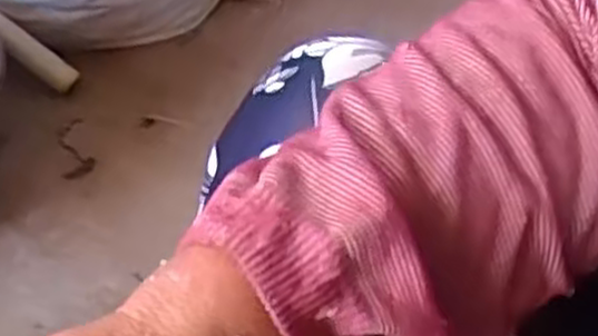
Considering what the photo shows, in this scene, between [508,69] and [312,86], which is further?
[312,86]

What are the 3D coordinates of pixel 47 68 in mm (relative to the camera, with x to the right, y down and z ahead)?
(-295, -117, 1006)

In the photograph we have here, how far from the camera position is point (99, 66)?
3.459 ft

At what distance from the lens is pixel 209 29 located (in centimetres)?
116.1

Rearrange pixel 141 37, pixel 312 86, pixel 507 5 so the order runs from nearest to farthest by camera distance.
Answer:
pixel 507 5
pixel 312 86
pixel 141 37

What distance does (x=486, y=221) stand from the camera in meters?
0.249

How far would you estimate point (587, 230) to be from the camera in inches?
10.72

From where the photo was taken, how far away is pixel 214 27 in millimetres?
1166

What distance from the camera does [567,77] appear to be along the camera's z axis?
0.864 ft

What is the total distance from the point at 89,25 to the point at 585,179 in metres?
0.854

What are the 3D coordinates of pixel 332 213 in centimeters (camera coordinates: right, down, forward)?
(0.8, 1.1, 22.2)

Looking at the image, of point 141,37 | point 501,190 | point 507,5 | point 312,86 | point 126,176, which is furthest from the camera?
point 141,37

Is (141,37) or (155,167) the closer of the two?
(155,167)

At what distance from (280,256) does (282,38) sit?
0.973 metres

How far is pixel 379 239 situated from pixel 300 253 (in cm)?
2.0

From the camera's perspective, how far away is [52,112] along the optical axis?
0.997m

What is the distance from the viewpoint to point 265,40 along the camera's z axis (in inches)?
45.79

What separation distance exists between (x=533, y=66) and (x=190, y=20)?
93.2cm

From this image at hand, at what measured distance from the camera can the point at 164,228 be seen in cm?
89.1

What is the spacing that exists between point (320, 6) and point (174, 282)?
1.005 m

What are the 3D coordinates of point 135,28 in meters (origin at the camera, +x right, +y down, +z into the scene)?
(-0.204, -0.174, 1.078)

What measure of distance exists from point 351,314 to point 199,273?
0.128 feet

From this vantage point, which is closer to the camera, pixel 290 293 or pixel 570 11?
pixel 290 293
